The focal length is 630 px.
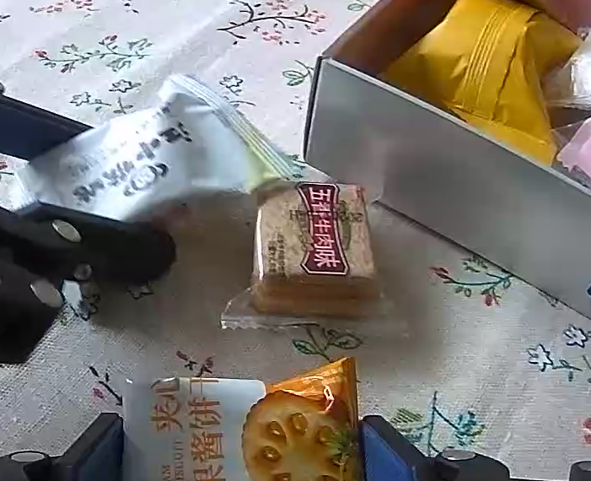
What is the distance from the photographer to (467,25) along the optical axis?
0.229 m

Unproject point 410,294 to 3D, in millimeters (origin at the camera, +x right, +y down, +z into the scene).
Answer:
(37, 17, 199)

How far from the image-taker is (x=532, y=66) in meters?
0.221

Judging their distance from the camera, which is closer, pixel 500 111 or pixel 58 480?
pixel 58 480

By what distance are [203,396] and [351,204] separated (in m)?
0.088

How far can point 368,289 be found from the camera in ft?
0.600

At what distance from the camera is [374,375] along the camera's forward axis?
17.9 centimetres

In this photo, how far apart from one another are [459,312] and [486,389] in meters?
0.028

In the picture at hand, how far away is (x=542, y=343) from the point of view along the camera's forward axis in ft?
0.621

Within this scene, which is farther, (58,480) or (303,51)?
(303,51)

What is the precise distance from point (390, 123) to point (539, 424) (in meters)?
0.103

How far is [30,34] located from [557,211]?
24.8cm

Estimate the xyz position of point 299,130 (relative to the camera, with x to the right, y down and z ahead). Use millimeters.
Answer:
(2, -44, 247)

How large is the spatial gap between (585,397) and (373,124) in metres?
0.110

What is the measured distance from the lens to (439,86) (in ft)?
0.738

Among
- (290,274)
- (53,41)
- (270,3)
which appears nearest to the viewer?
(290,274)

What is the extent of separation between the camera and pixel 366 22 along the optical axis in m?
0.213

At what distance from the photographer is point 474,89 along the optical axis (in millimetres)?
219

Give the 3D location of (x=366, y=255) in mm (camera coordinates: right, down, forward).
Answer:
(21, 4, 184)

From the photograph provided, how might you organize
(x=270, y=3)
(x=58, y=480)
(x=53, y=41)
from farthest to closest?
(x=270, y=3) > (x=53, y=41) > (x=58, y=480)

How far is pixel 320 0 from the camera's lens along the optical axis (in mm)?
318

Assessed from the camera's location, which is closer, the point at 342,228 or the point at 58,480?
the point at 58,480

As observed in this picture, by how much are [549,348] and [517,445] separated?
1.47 inches
